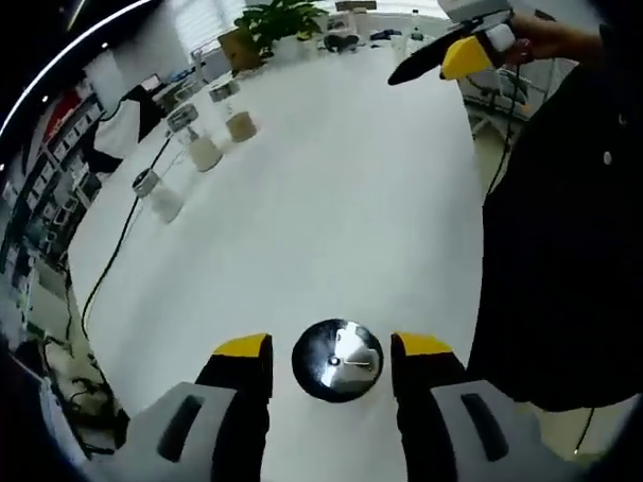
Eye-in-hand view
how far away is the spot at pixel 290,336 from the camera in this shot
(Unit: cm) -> Estimated at 19.0 cm.
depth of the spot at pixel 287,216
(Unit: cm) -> It's 26.4 cm away.
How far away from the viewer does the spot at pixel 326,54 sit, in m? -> I'd estimate 0.728 m.
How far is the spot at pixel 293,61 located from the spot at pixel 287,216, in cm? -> Roughly 90.1 cm in a straight line.
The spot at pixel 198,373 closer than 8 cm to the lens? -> no
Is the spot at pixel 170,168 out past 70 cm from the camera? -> no
